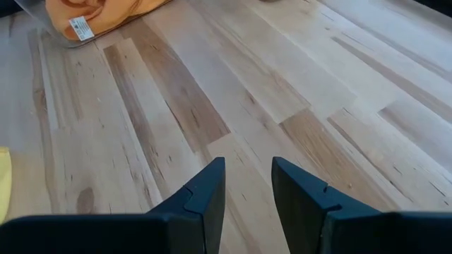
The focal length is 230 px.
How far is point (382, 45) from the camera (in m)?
0.28
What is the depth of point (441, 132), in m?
0.21
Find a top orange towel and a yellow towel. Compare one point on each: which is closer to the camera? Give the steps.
Top orange towel: pixel (106, 13), depth: about 33.2 cm
Yellow towel: pixel (5, 158), depth: about 23.3 cm
Compare the depths: 23.3 < 33.2
Closer: yellow towel
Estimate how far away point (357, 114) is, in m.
0.23
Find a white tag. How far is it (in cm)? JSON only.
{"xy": [79, 24], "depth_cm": 32.6}
